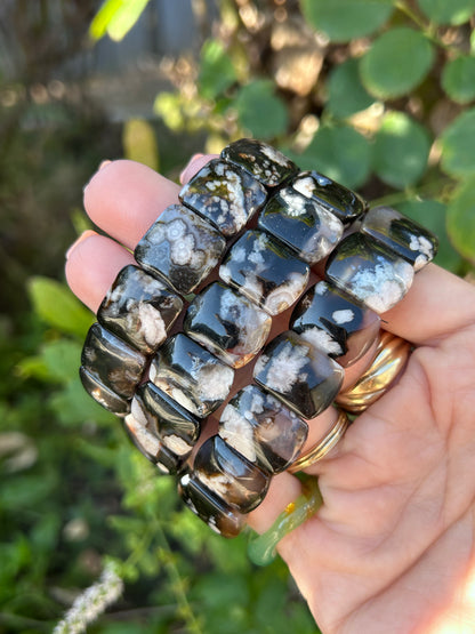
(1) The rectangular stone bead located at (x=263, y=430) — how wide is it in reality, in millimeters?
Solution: 17 mm.
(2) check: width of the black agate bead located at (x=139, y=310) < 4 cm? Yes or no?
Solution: Yes.
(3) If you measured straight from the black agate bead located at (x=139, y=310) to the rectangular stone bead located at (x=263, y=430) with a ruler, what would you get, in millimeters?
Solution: 35 mm.
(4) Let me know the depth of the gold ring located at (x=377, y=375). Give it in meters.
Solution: 0.185 m.
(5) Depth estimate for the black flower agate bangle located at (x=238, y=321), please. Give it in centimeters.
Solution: 16.9 cm.
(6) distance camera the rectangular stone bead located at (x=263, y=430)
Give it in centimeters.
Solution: 17.1 cm.
